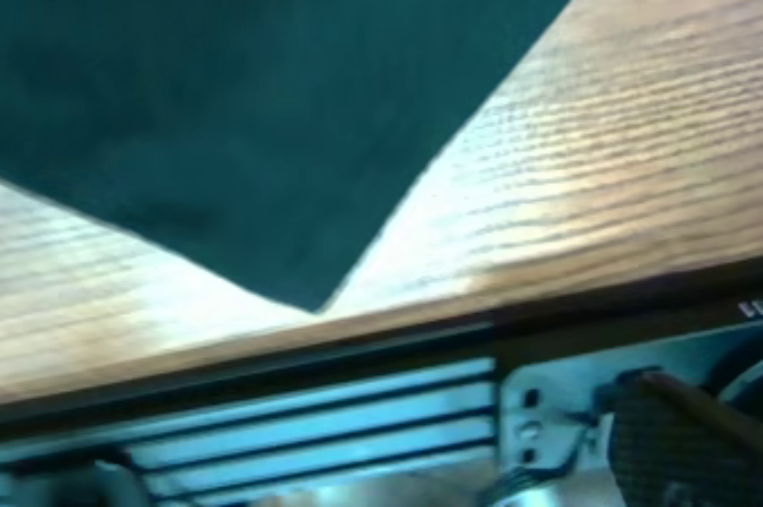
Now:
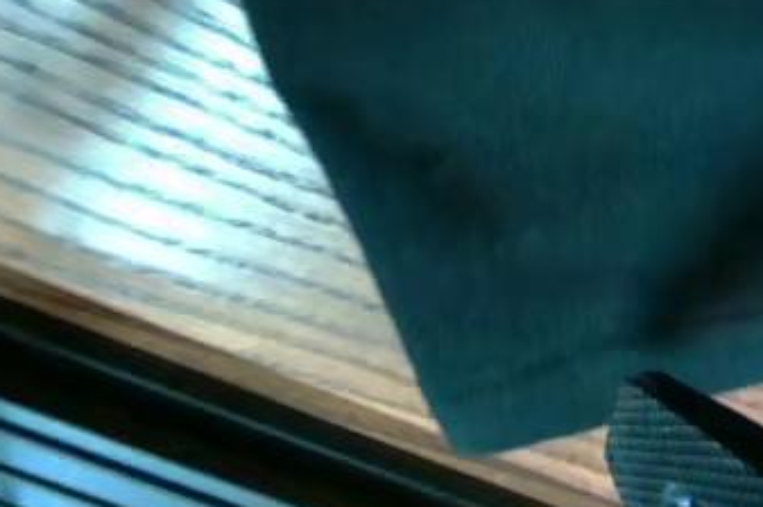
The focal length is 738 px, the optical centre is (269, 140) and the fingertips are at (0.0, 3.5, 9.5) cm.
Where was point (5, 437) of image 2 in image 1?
[144, 447]
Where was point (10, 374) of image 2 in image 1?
[129, 413]
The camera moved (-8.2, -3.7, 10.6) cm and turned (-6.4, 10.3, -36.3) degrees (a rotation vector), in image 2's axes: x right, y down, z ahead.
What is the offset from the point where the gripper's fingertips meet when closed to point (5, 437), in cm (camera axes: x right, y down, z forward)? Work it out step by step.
Match in image 1: (144, 447)
Lens distortion: small
Corrected for the turn = (144, 447) rotated by (6.4, -10.3, 36.3) degrees = (-125, 199)
Parallax in y = 199 − 437 = -238 px
Pixels from centre = 199 − 140 = 59 px
Depth = (focal length × move down − pixels from centre × move ahead) / parallax = (738 × (-3.7) − 59 × 10.6) / (-238) = (-2730.6 − 625.4) / (-238) = -3356 / (-238) = 14.1 cm
Right of the camera = (x − centre x) × depth / focal length = (5 − 269) × 14.1 / 738 = -5.0 cm
Down from the camera = (y − centre y) × depth / focal length = (437 − 140) × 14.1 / 738 = 5.7 cm
Offset = (right, down, depth) − fingertips = (-5.0, 5.7, 14.1) − (0.0, 3.5, 9.5) = (-5.0, 2.2, 4.6) cm
Between the fingers? no
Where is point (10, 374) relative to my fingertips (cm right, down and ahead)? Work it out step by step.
Match in image 1: (129, 413)
Lens distortion: small
Corrected for the turn = (129, 413) rotated by (6.4, -10.3, 36.3) degrees = (-119, 162)
Parallax in y = 162 − 374 = -212 px
Pixels from centre = 162 − 140 = 22 px
Depth = (focal length × move down − pixels from centre × move ahead) / parallax = (738 × (-3.7) − 22 × 10.6) / (-212) = (-2730.6 − 233.2) / (-212) = -2963.8 / (-212) = 14.0 cm
Right of the camera = (x − centre x) × depth / focal length = (10 − 269) × 14.0 / 738 = -4.9 cm
Down from the camera = (y − centre y) × depth / focal length = (374 − 140) × 14.0 / 738 = 4.4 cm
Offset = (right, down, depth) − fingertips = (-4.9, 4.4, 14.0) − (0.0, 3.5, 9.5) = (-4.9, 0.9, 4.5) cm
Between the fingers? no
